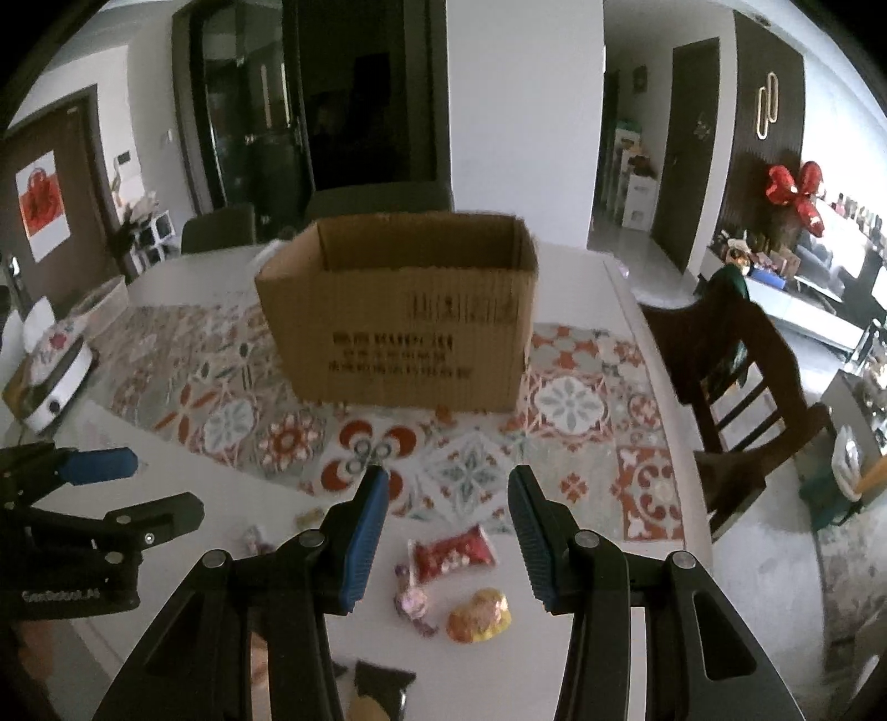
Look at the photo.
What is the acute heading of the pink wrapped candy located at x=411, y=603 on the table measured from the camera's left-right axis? 73°.
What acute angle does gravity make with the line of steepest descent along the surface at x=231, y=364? 90°.
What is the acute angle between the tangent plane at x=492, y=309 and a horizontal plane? 90°.
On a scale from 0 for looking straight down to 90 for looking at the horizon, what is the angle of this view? 49°.
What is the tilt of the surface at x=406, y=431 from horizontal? 0°.
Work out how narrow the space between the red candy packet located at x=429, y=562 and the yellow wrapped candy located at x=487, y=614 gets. 1.9cm.
